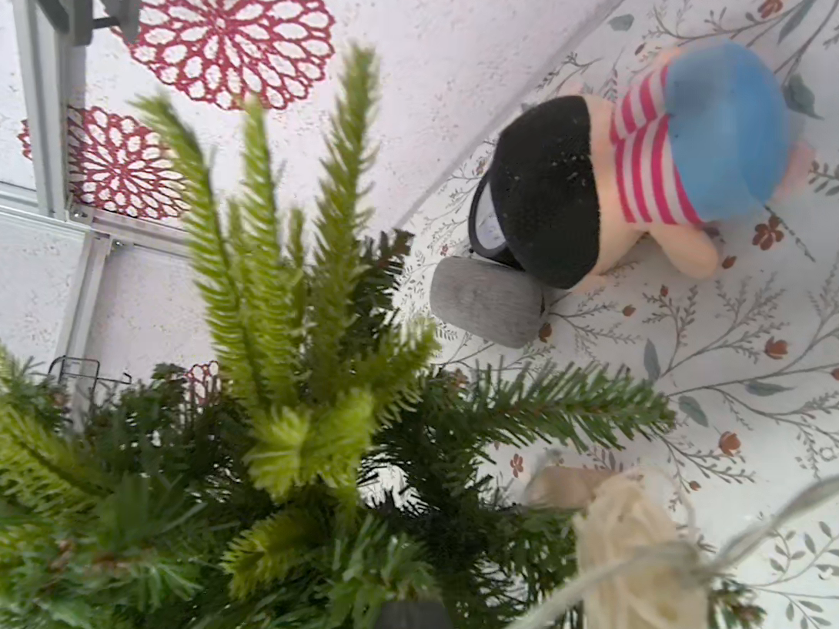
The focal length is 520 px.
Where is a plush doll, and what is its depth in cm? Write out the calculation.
Pixel: (676, 161)
Endpoints: (618, 102), (692, 275)
Size in pixels = sqrt((692 - 618)**2 + (275 - 102)**2) = 188 px
Physical size ~ 10.4 cm
Depth = focal length * physical size / size in pixels = 520 * 10.4 / 188 = 28.8 cm
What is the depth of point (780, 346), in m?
0.272
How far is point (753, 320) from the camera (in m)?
0.285
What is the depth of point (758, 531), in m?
0.259
